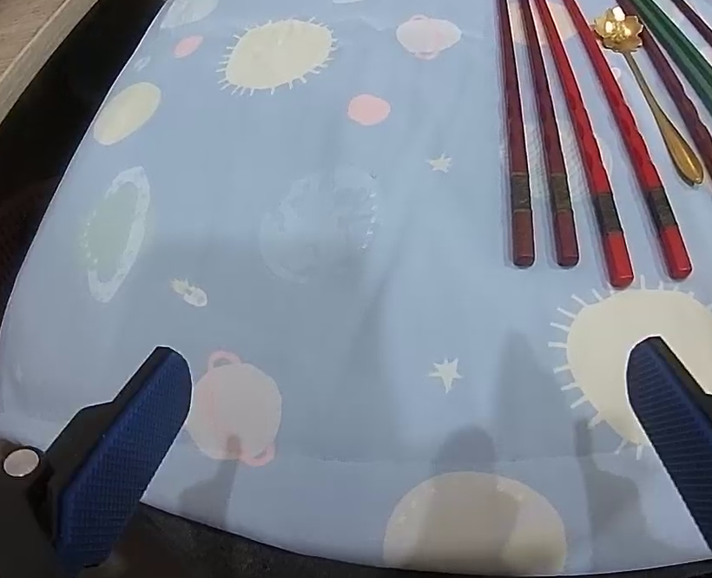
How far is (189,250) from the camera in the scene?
215 millimetres

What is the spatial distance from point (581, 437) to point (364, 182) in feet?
0.426

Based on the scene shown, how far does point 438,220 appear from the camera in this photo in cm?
20.1

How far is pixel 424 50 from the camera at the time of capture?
0.253 meters

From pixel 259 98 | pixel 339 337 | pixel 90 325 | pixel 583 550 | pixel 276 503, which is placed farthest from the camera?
pixel 259 98

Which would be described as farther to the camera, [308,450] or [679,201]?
[679,201]

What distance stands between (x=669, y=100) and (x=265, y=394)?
0.221 meters

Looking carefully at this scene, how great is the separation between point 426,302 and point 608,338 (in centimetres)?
6.4

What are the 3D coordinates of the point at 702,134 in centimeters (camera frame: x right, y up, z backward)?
(15.5, 6.3, -19.5)

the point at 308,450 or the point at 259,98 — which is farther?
the point at 259,98

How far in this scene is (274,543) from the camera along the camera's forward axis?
0.151 m

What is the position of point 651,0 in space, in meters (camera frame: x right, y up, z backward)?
(0.176, 0.166, -0.247)

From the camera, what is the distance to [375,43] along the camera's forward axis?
261mm

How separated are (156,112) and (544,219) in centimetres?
20.7

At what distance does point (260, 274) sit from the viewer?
0.663 ft

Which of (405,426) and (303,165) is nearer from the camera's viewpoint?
(405,426)

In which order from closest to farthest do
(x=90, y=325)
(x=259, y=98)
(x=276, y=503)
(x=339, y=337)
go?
(x=276, y=503) → (x=339, y=337) → (x=90, y=325) → (x=259, y=98)

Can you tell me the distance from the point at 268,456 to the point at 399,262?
0.084 m

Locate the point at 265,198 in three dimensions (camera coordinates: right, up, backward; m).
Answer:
(-0.038, 0.037, -0.221)

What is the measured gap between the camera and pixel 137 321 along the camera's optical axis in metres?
0.203

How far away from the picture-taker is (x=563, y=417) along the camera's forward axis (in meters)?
0.155

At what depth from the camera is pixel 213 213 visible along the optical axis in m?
0.222

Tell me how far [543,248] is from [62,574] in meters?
0.178
